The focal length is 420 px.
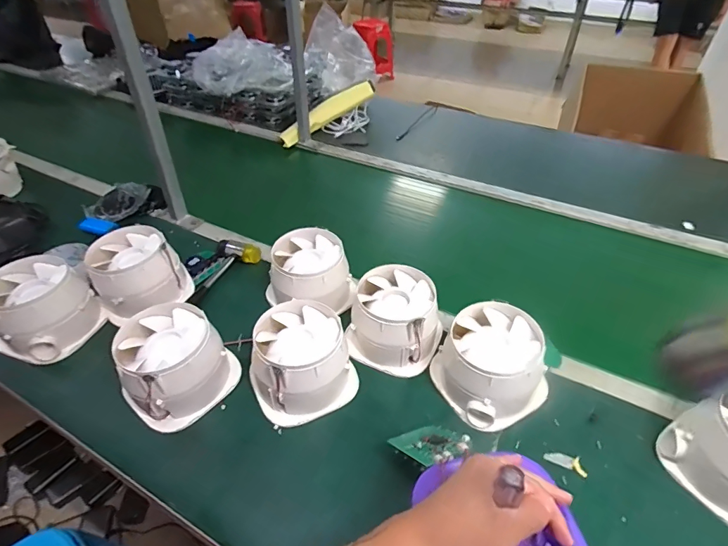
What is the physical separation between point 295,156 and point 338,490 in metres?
0.873

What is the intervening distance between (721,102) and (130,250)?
2361 mm

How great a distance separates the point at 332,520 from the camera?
1.523ft

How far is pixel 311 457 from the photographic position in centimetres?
50.6

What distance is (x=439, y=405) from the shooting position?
56.6 centimetres

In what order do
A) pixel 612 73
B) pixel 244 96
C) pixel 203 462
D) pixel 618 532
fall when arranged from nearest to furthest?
pixel 618 532, pixel 203 462, pixel 244 96, pixel 612 73

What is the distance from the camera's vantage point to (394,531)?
32.8 centimetres

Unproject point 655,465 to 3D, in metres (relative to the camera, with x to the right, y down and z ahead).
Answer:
(0.350, 0.231, 0.501)

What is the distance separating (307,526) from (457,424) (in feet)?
0.715

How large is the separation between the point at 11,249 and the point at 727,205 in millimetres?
1545

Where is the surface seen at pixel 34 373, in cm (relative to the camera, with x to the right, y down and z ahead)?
(-48.0, 14.6, 60.9)

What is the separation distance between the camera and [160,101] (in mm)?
1148

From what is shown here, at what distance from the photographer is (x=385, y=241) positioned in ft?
4.284

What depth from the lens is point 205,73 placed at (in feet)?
3.504

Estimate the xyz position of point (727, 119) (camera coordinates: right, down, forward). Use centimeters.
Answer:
(159.9, -67.5, 183.5)

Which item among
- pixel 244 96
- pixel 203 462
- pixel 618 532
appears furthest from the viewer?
pixel 244 96

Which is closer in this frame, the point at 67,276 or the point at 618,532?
the point at 618,532

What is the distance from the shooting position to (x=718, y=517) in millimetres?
459

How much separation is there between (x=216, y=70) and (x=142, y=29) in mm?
661

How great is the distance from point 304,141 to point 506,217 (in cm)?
53.7

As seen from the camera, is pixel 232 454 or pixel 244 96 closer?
pixel 232 454

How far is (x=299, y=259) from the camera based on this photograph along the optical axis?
26.18 inches
